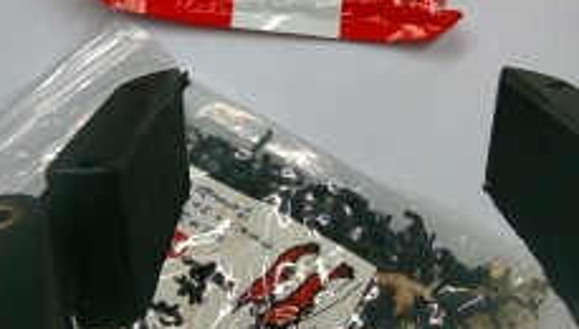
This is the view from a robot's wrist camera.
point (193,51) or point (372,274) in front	point (372,274)
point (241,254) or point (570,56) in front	point (241,254)
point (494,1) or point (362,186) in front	point (362,186)
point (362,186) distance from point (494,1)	151 millimetres
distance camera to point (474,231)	230 millimetres
